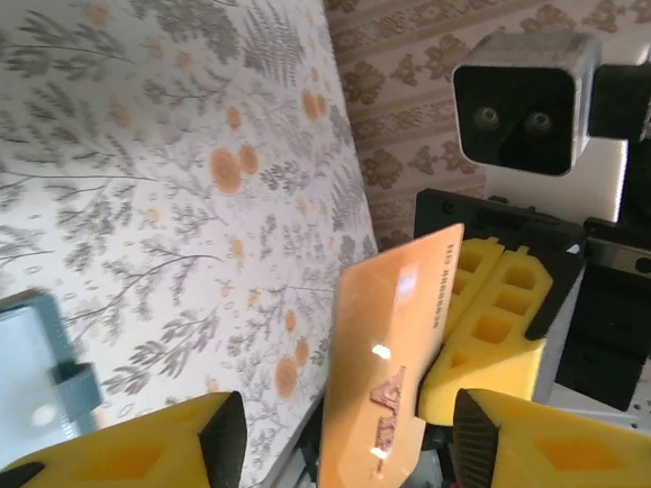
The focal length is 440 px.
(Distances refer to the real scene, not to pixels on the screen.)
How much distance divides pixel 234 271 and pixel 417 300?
28.5cm

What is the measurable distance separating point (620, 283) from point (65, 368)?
25.2 cm

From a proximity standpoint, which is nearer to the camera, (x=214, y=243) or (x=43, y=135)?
(x=43, y=135)

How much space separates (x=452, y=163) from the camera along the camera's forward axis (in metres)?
0.69

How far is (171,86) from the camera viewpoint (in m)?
0.33

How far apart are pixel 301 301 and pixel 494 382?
0.36 metres

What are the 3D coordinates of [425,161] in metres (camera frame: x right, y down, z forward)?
(0.163, -0.134, 0.707)

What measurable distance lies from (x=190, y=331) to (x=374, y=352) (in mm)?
249

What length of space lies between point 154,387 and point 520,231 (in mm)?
240

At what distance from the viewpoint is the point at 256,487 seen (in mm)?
363

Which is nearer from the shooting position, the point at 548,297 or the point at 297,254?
the point at 548,297

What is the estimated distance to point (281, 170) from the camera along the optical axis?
469mm

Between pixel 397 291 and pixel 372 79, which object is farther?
pixel 372 79

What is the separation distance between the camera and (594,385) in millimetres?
165

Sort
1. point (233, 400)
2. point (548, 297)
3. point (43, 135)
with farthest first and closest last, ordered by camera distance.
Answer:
point (43, 135) → point (548, 297) → point (233, 400)

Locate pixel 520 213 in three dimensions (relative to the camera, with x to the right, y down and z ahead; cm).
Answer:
(7.6, -1.2, 16.8)

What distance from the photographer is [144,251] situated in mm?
290

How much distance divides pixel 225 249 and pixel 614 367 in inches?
11.25

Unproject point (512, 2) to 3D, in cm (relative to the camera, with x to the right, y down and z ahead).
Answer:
(25.9, -33.5, 59.8)

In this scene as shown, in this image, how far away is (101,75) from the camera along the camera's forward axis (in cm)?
27.7

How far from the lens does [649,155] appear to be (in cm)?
19.1

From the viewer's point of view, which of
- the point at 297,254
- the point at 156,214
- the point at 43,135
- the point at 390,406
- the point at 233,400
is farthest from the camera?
the point at 297,254

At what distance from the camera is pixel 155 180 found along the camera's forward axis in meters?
0.31
